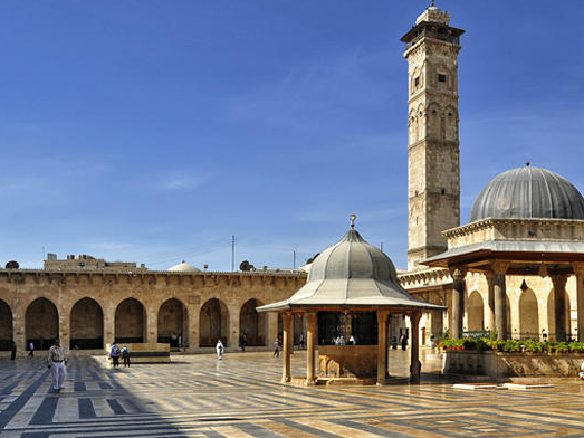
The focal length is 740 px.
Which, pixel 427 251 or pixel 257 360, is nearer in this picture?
pixel 257 360

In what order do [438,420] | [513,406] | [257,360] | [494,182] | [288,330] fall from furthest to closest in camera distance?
[257,360] > [494,182] > [288,330] > [513,406] > [438,420]

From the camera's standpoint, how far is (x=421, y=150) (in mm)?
54872

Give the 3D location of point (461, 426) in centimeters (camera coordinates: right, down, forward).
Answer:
(228, 278, 1000)

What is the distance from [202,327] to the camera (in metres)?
53.2

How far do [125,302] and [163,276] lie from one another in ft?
14.1

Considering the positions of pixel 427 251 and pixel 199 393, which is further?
pixel 427 251

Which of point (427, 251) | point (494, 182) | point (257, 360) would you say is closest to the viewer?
point (494, 182)

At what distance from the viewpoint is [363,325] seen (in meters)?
19.9

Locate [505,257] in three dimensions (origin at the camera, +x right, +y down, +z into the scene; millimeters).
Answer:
(5977, 1079, 20820)

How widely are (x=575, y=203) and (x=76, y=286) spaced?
1337 inches

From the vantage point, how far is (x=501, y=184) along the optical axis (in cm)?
2293

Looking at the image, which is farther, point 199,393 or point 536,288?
point 536,288

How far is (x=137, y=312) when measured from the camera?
51.8 m

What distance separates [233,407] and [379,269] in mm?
7648

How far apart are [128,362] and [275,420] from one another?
2046 cm

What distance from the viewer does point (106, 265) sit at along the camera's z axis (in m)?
54.4

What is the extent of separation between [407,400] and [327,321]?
6728 mm

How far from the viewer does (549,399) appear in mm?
14147

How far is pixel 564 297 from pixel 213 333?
108 feet

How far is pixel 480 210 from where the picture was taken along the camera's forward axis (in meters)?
22.9

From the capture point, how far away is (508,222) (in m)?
21.7

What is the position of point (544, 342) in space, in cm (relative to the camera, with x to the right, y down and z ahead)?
(708, 346, 2088)
